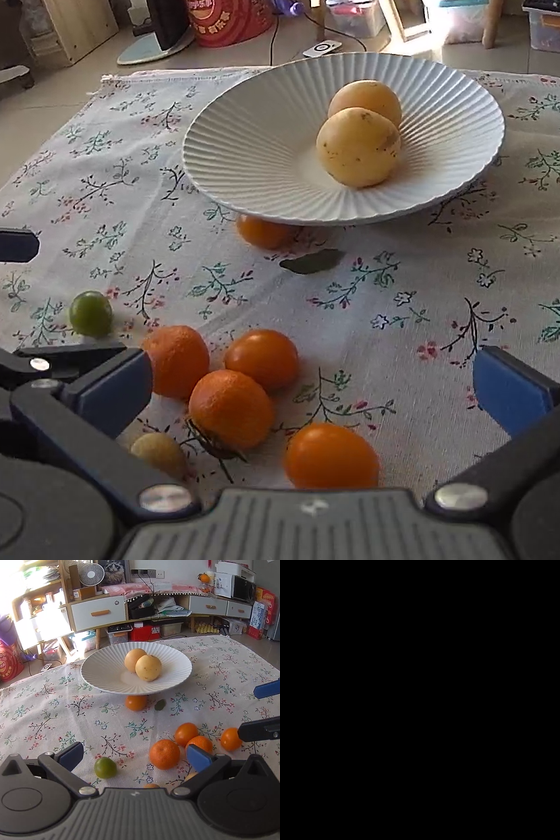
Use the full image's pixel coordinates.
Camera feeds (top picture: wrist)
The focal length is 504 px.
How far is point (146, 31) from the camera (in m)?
1.695
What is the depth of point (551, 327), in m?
0.226
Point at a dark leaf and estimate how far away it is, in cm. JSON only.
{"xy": [311, 261], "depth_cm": 29.7}
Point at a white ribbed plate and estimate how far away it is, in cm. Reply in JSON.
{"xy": [249, 183], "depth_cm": 31.7}
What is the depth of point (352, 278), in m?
0.281
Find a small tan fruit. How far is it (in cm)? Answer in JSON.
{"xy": [159, 453], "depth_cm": 20.4}
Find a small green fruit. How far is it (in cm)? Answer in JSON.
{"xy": [91, 312], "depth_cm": 27.6}
